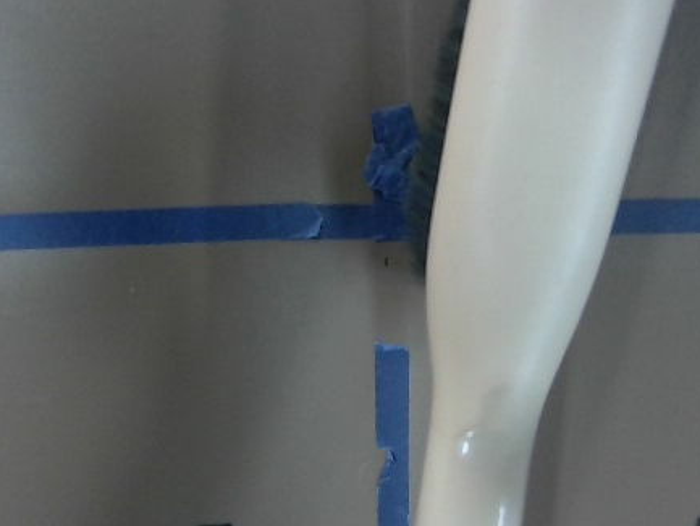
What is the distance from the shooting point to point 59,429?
0.745 ft

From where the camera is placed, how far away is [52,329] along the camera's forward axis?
21.8 centimetres

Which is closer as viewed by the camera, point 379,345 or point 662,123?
point 662,123

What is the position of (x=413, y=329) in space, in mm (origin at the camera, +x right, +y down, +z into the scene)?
(18, 19, 215)

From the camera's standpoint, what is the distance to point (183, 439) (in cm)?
22.7

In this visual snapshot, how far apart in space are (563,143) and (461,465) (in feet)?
0.275

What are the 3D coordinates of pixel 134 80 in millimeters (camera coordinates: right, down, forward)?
(-55, -47, 197)

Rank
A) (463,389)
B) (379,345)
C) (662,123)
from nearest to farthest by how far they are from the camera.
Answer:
(463,389), (662,123), (379,345)

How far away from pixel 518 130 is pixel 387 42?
5.7 cm

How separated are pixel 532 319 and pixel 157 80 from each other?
0.112m

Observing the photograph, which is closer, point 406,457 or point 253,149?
point 253,149

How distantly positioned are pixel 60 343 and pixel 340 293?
0.081 m

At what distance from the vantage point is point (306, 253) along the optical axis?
0.209 metres

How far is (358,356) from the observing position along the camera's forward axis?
0.218m

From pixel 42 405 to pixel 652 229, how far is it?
0.598 ft

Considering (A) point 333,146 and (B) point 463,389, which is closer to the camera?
(B) point 463,389

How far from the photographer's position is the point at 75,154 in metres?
0.203

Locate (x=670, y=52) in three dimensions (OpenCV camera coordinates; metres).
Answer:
(0.083, -0.055, 0.191)

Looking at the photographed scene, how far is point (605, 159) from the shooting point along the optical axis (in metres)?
0.154

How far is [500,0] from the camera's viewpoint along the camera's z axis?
0.478ft

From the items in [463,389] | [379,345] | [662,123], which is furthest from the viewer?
[379,345]

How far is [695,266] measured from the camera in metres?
0.208

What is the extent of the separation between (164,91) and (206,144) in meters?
0.017
